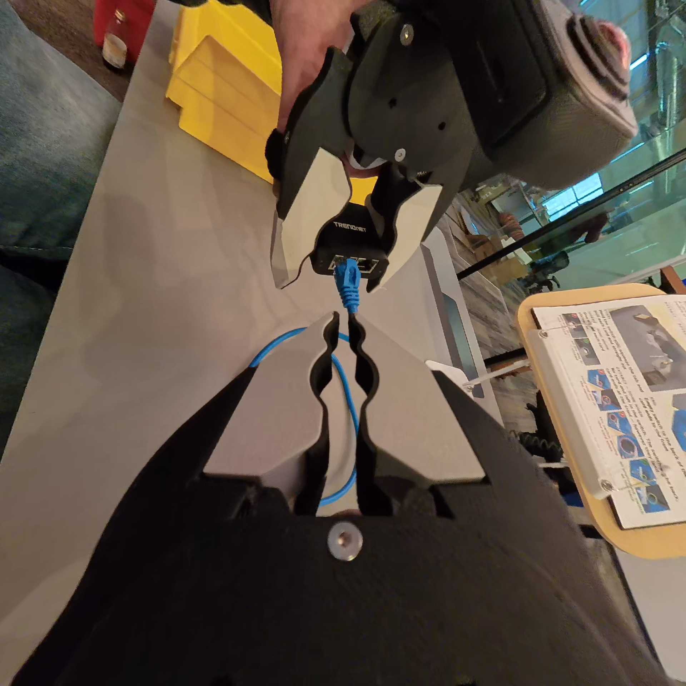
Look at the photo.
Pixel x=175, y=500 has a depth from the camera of 59 millimetres.
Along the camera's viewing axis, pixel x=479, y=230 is 4681 millimetres out.
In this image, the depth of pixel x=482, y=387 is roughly 652 millimetres.
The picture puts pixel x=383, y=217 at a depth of 198 millimetres.
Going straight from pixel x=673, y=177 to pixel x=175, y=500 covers 6162 millimetres.
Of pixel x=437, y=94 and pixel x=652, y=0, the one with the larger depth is pixel x=652, y=0.
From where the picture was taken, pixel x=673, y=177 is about 3786 millimetres away.
